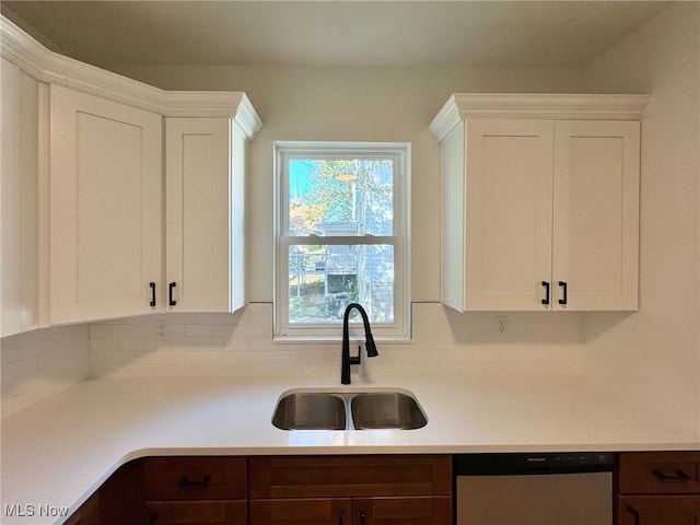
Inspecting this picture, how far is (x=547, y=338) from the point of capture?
2.05 metres

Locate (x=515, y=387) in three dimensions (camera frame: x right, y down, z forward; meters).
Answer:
(0.82, 0.62, 1.87)

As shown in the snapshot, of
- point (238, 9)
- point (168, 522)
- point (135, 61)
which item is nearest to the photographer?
point (168, 522)

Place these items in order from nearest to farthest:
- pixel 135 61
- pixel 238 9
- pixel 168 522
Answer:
1. pixel 168 522
2. pixel 238 9
3. pixel 135 61

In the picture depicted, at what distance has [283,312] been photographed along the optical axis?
6.97 ft

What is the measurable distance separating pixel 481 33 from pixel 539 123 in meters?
0.50

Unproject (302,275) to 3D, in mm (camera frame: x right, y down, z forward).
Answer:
(-272, 72, 2152)

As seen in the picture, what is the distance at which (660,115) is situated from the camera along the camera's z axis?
1.60 metres

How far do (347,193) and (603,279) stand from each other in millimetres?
1330

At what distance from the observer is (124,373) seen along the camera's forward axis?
6.52 ft

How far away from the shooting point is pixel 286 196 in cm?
213

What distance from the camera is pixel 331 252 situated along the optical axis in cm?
216

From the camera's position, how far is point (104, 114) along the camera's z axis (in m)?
1.49

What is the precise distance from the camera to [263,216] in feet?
6.64

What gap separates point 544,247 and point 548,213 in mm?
153

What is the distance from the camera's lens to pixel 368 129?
2.03 metres

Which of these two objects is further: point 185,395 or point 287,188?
point 287,188

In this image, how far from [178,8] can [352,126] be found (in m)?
0.92

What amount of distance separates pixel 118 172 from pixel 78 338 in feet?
3.05

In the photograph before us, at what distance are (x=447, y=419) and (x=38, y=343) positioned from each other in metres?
1.77

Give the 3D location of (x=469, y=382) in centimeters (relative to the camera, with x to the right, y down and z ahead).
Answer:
(62, 62, 195)

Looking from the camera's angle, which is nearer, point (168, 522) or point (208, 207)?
point (168, 522)

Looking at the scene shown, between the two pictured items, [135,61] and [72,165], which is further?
[135,61]
